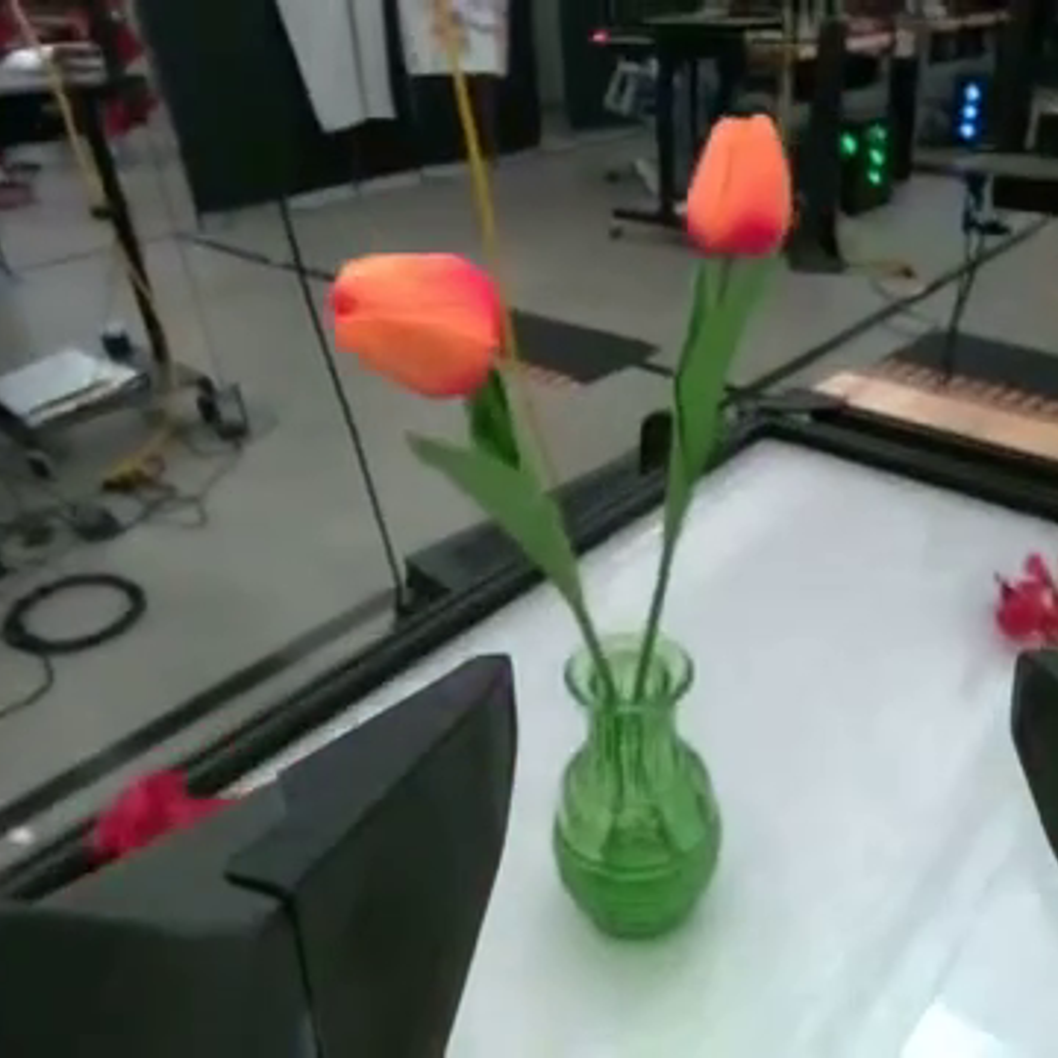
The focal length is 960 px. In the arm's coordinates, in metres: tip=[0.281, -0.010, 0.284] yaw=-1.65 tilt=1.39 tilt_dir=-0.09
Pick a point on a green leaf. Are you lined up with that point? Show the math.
Green leaf: pixel (492, 412)
Going straight down, the gripper lands: below the image
Offset right in the image ≈ -0.060 m
Offset up in the image ≈ 0.169 m
Image right, in the arm's axes = (cos(yaw), sin(yaw)) = (cos(-1.65), sin(-1.65)) = (-0.079, -0.997)
Image up, in the arm's axes = (-sin(yaw), cos(yaw)) = (0.997, -0.079)
Move = offset right × image right + offset up × image up = -0.060 × (-0.079, -0.997) + 0.169 × (0.997, -0.079) = (0.173, 0.046) m
Goal = tip + move = (0.281, -0.010) + (0.173, 0.046) = (0.454, 0.036) m
Distance to move = √(0.173² + 0.046²) = 0.179 m
Lined up (within 0.02 m)? 0.179 ≥ 0.02, so no
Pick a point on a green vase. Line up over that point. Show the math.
Green vase: pixel (636, 827)
Going straight down, the gripper lands: below the image
Offset right in the image ≈ -0.017 m
Offset up in the image ≈ 0.188 m
Image right, in the arm's axes = (cos(yaw), sin(yaw)) = (cos(-1.65), sin(-1.65)) = (-0.079, -0.997)
Image up, in the arm's axes = (-sin(yaw), cos(yaw)) = (0.997, -0.079)
Move = offset right × image right + offset up × image up = -0.017 × (-0.079, -0.997) + 0.188 × (0.997, -0.079) = (0.189, 0.002) m
Goal = tip + move = (0.281, -0.010) + (0.189, 0.002) = (0.470, -0.008) m
Distance to move = √(0.189² + 0.002²) = 0.189 m
Lined up to begin with (within 0.02 m)? 0.189 ≥ 0.02, so no
